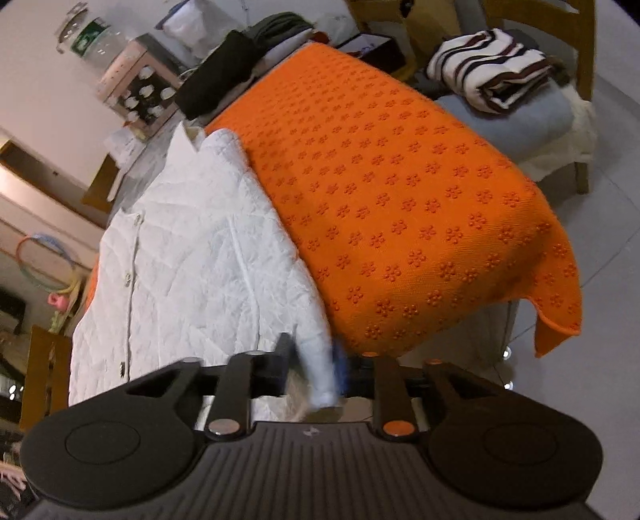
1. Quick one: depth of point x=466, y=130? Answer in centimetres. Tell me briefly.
Seen from the camera, point x=466, y=130 lies at a depth of 19.5 centimetres.
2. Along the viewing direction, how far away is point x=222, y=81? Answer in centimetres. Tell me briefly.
Measured from the camera, point x=222, y=81 is 51.4 centimetres away.
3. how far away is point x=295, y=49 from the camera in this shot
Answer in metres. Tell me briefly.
Point x=295, y=49 lies at roughly 0.514 metres from the camera.
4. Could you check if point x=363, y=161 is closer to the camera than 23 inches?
yes
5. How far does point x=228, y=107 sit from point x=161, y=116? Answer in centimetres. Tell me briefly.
The actual distance between point x=161, y=116 and point x=228, y=107 is close to 62.4 centimetres.
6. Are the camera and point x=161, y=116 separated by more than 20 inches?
yes
